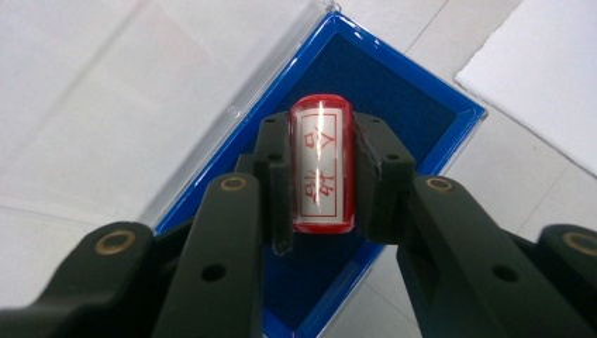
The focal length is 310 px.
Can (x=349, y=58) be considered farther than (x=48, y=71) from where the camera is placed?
No

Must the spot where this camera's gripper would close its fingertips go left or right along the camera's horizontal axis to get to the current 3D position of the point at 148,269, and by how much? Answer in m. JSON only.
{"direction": "left", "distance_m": 0.036}

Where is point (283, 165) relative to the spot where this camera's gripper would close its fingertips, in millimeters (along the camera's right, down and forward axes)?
(-9, 4, -24)

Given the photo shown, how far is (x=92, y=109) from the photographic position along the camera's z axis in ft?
0.529

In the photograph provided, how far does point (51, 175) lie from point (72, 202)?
0.75 inches

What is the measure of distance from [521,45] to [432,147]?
0.243ft

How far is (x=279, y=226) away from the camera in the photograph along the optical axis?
8.8 centimetres

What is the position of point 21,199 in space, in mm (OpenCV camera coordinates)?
(-144, 16, 158)

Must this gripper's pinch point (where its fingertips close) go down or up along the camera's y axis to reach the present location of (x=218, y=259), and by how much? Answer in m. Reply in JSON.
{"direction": "down", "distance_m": 0.021}

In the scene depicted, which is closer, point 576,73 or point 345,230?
point 345,230

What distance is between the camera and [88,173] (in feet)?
0.515

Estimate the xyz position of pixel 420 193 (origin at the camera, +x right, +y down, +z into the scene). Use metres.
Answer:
(0.030, 0.006, 0.076)

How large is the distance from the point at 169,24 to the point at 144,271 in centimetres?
14.8

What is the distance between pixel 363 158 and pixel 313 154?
0.67 inches

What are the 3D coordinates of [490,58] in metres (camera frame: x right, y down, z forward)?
(0.094, -0.054, 0.149)

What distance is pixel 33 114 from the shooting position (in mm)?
163

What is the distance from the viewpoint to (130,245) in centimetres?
6.2

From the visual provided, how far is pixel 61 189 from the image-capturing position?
6.18 inches

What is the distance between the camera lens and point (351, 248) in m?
0.129

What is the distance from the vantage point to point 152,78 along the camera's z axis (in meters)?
0.161

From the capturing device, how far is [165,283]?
0.219 feet

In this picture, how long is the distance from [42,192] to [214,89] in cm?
10.4

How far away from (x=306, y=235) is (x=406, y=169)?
0.062 m

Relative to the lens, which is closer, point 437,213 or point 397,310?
point 437,213

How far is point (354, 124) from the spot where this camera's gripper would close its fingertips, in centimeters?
1.9

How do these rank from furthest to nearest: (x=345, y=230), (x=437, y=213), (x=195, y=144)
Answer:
(x=195, y=144)
(x=345, y=230)
(x=437, y=213)

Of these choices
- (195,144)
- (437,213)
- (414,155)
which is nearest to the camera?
(437,213)
